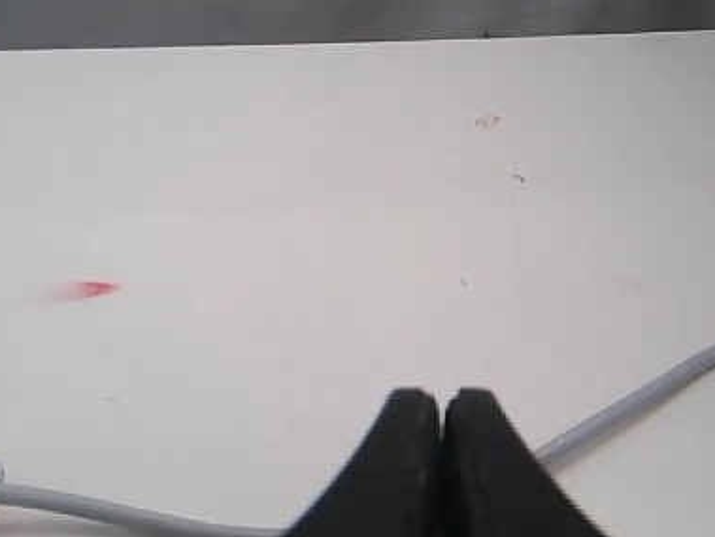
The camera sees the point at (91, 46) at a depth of 100.0 cm.
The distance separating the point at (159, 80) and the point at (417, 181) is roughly 22.2 cm.
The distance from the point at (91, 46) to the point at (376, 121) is 54.1 cm.
